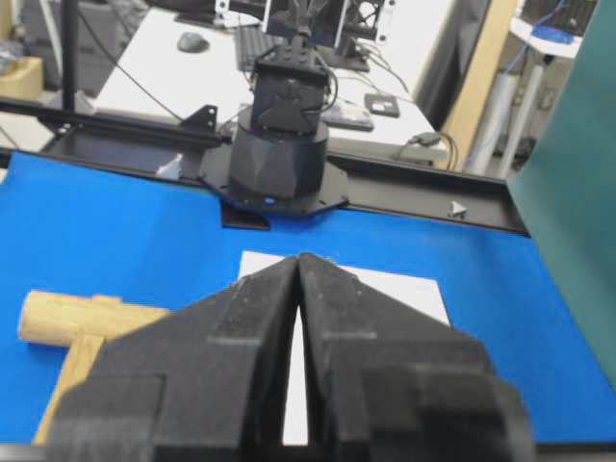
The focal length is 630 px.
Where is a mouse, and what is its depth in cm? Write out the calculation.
Position in the image: (193, 40)
Opposite edges: (177, 42), (209, 42)
Size in the image = 209 - 177 = 32 px
True size ≈ 7.5 cm
Distance from the camera = focal length × true size / size in the image = 630 × 7.5 / 32 = 147.7 cm
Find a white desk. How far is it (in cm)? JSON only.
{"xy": [165, 67], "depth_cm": 129.6}
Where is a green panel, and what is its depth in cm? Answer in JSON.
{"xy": [568, 192], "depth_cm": 68.5}
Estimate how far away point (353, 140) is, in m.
1.21
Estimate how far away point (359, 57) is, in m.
1.67
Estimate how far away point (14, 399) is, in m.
0.46
